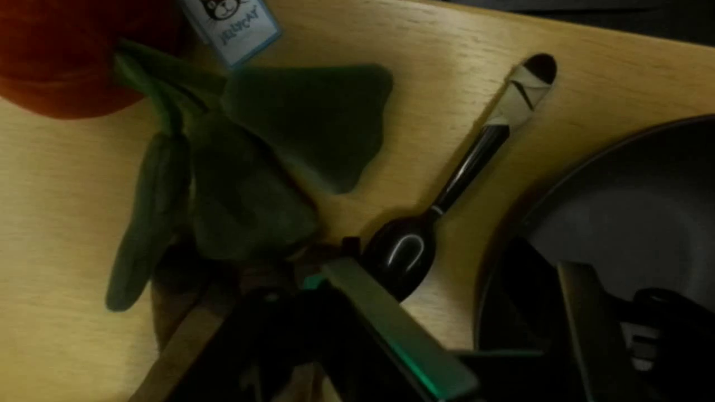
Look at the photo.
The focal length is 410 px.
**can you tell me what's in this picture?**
a robot gripper reaches over a light table with a shiny spoon, a plush leafy toy with a tag, a round red-orange object and a round dark pan or bowl.

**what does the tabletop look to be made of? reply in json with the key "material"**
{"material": "wood"}

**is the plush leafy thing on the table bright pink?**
no, the plush leafy thing is dark green.

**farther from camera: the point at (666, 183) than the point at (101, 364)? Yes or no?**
No.

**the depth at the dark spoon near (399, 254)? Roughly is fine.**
About 21 cm.

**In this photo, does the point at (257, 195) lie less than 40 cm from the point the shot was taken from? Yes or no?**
Yes.

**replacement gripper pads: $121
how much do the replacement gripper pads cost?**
$121

